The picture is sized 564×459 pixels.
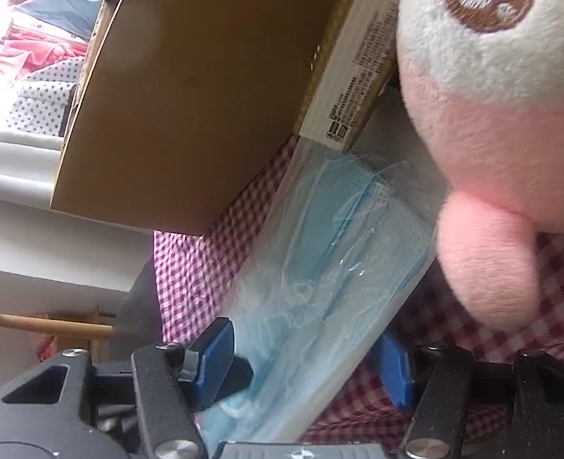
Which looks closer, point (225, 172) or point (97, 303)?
point (225, 172)

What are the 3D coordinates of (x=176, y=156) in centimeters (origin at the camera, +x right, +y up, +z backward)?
(-5.9, 4.0, -23.1)

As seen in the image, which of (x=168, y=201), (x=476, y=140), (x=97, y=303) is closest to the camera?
(x=476, y=140)

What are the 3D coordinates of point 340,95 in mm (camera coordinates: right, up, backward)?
(20, 45, -139)

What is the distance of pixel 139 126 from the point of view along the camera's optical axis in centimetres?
20.7

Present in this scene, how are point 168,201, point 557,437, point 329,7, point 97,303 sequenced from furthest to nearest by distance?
point 97,303 > point 168,201 > point 329,7 > point 557,437

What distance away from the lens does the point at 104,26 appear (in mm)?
362

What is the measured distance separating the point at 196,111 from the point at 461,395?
0.178 m

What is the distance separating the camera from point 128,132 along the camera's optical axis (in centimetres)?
20.8

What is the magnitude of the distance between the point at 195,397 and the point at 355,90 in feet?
0.346

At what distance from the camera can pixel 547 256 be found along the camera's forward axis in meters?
0.106

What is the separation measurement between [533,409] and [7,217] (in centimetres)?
130.9

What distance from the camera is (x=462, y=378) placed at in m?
0.079

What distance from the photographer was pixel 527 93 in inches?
2.35

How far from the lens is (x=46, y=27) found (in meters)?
1.772

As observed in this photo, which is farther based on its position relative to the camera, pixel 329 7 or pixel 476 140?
pixel 329 7

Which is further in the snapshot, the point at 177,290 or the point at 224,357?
the point at 177,290

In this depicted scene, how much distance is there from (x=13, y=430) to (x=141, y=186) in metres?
0.206

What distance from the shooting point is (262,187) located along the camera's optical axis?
0.829ft

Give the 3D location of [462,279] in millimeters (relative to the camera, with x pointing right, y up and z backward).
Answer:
(35, -10, -78)

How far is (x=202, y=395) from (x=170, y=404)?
2.4 centimetres

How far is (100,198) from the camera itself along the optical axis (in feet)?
0.817

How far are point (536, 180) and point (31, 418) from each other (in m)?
0.098
